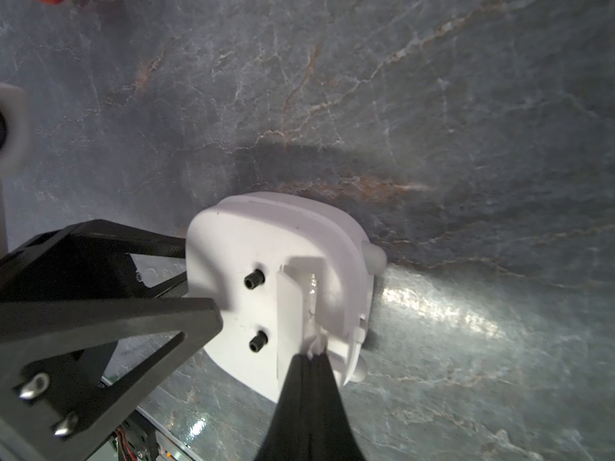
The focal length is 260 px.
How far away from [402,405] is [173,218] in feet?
0.61

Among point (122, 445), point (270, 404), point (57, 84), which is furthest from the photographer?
point (122, 445)

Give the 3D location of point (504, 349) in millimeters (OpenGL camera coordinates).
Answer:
(83, -47, -111)

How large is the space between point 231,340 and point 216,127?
110 millimetres

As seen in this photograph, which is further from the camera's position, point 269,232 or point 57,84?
point 57,84

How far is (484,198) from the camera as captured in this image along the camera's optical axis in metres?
0.10

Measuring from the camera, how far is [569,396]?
105 mm

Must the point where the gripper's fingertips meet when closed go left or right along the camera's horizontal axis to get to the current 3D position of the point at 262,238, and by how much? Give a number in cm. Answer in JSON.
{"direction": "left", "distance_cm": 1.8}

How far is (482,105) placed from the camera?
0.303ft

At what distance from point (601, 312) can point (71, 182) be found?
378 mm

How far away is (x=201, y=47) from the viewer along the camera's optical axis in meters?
0.14

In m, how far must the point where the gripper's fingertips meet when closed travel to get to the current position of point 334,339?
0.01

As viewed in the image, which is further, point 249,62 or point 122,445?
point 122,445

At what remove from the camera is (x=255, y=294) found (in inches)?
4.39

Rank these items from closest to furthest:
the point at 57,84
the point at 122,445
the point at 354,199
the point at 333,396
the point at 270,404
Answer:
the point at 333,396
the point at 354,199
the point at 270,404
the point at 57,84
the point at 122,445

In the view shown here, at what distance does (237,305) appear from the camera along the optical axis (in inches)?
4.69

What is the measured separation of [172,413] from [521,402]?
0.31 meters

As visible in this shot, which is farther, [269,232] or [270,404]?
[270,404]

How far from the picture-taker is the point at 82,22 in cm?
18.1

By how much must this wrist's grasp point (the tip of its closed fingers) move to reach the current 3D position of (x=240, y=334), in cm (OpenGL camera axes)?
(-3.2, 0.2, -2.8)

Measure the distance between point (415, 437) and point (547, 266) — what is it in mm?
108

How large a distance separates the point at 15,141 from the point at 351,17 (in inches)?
5.42

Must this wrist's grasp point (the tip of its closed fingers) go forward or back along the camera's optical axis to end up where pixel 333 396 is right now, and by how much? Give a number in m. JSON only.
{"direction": "back", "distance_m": 0.023}

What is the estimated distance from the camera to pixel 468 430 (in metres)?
0.13

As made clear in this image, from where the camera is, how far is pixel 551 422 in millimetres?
111

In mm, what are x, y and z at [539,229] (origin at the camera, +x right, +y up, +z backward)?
(85, 0, -95)

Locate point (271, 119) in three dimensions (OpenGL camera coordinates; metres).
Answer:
(-0.019, 0.054, -0.132)
